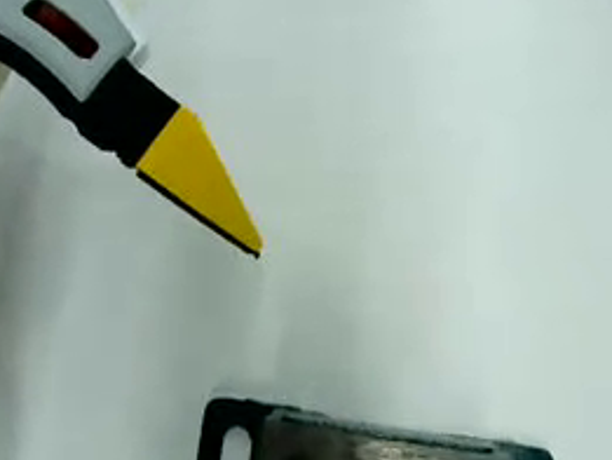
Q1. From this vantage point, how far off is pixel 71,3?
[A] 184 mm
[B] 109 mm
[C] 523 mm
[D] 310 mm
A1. [B] 109 mm

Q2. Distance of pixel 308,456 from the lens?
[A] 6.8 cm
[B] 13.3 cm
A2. [B] 13.3 cm

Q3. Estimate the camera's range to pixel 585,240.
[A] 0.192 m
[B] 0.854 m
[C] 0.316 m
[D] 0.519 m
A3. [A] 0.192 m

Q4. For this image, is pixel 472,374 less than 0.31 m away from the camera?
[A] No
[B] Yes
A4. [B] Yes

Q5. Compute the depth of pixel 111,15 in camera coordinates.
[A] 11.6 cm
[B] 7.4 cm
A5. [A] 11.6 cm

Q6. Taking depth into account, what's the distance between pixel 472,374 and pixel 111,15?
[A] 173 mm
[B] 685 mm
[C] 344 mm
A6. [A] 173 mm

